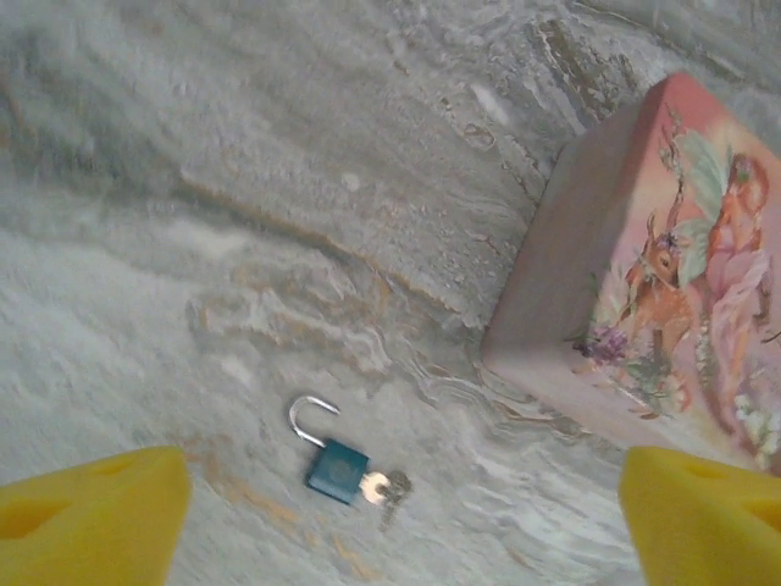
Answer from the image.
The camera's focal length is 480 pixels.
Operator: The small blue-teal padlock near [338, 471] — how far ahead of the fingertips along the approach axis? A rough figure will do. Answer in a sentence.
Robot: I'd say 10 centimeters.
Operator: From the wrist cam's point of view, where is the key near [385, 490] relative to the gripper's aim, horizontally and vertically? A rough figure will do. Reply in plain English.
Robot: Needs 1 centimeter left and 13 centimeters down to point at the key near [385, 490].
Operator: I'm aiming for the small blue-teal padlock near [338, 471]: left or right from here? Answer in a sentence.
Robot: Pretty sure it's left.
